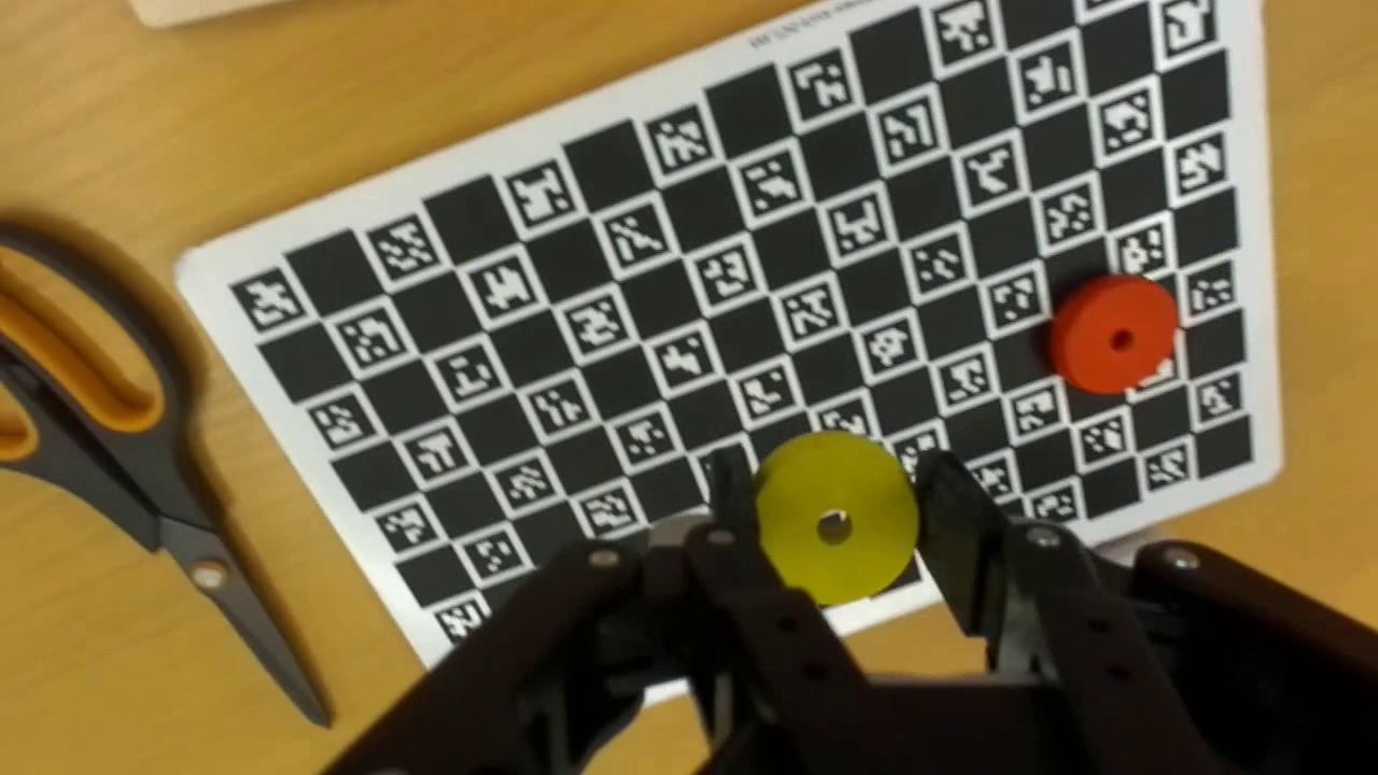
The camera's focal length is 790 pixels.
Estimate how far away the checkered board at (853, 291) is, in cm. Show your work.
Actual size: about 30.3 cm
Edge pixels: (255, 401), (1269, 215)
Size in pixels = sqrt((1269 - 255)^2 + (401 - 215)^2) = 1031 px
Distance from the camera = focal length * actual size / size in pixels = 790 * 30.3 / 1031 = 23.2 cm
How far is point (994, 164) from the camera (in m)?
0.222
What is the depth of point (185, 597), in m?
0.251
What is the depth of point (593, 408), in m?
0.236
